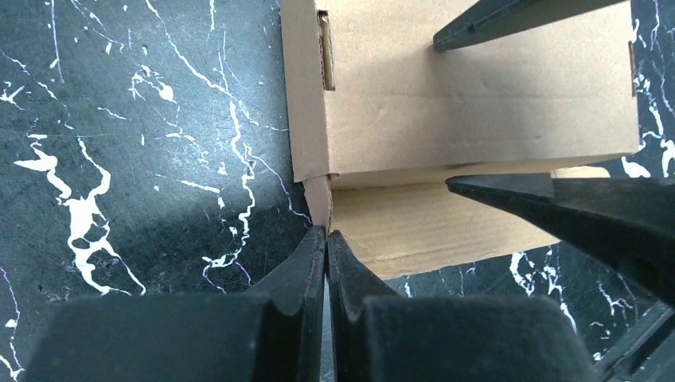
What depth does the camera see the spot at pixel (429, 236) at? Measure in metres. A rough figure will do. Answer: 0.18 metres, roughly.
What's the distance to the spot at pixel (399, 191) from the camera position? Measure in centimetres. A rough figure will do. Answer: Its depth is about 18 centimetres.
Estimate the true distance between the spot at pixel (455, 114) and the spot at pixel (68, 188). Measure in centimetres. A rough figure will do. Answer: 16 centimetres
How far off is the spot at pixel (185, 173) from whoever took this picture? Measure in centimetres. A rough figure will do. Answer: The depth is 16 centimetres.
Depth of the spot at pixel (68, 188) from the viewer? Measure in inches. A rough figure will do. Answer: It's 6 inches away.
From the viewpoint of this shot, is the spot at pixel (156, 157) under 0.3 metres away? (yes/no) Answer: yes
